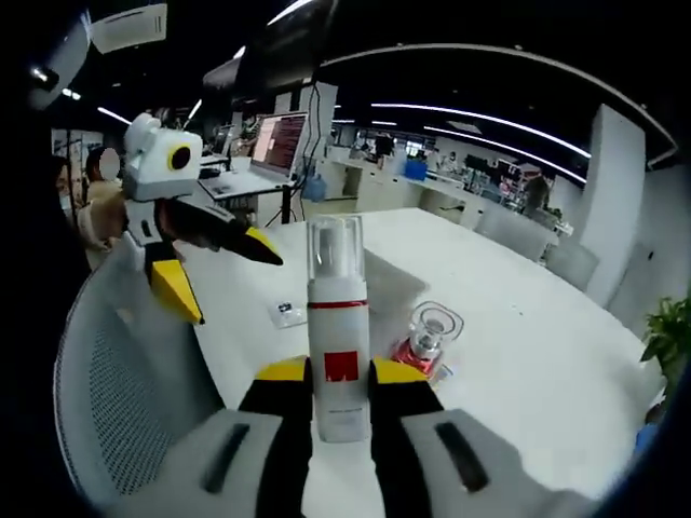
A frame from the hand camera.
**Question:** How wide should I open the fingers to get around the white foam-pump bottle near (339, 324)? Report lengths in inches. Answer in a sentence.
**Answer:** The physical width of the white foam-pump bottle near (339, 324) comes out to 1.1 in.

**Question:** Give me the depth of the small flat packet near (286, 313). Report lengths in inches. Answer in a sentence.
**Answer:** Seen from the camera, the small flat packet near (286, 313) lies at a depth of 14.4 in.

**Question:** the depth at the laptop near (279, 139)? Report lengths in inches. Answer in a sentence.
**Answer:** The range from the camera to the laptop near (279, 139) is 27.4 in.

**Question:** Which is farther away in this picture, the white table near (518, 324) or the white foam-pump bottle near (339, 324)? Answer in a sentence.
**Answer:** Comparing the white table near (518, 324) with the white foam-pump bottle near (339, 324), the object at greater depth is the white table.

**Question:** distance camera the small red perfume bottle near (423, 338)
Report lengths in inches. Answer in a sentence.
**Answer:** From the viewpoint of this photo, the small red perfume bottle near (423, 338) is 6.0 in away.

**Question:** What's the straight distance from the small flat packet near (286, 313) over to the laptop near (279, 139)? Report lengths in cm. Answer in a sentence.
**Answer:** The distance separating the small flat packet near (286, 313) and the laptop near (279, 139) is roughly 62.0 cm.

